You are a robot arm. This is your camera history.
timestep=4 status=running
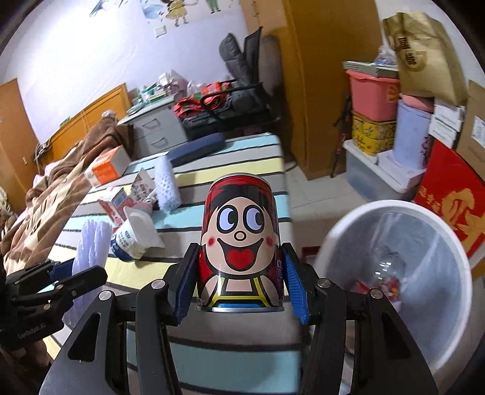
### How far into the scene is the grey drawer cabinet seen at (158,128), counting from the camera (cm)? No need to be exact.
roughly 99 centimetres

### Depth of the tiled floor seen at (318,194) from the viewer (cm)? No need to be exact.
roughly 93 centimetres

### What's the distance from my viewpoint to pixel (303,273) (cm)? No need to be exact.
roughly 8 centimetres

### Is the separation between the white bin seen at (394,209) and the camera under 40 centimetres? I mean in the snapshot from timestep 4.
yes

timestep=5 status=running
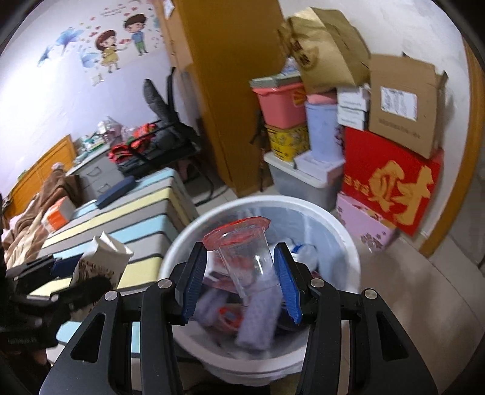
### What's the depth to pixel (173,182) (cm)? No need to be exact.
roughly 44 centimetres

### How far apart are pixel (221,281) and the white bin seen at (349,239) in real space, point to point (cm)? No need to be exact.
roughly 17 centimetres

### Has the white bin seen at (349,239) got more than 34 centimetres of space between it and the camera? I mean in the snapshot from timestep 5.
no

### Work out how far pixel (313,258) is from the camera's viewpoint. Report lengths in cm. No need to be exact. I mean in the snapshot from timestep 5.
roughly 24 centimetres

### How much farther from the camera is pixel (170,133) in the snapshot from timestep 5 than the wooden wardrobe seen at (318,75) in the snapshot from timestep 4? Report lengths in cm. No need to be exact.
28 centimetres

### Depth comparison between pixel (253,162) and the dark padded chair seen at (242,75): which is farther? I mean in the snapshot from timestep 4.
the dark padded chair seen at (242,75)

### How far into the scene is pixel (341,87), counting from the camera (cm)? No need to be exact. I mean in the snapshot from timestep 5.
roughly 47 centimetres

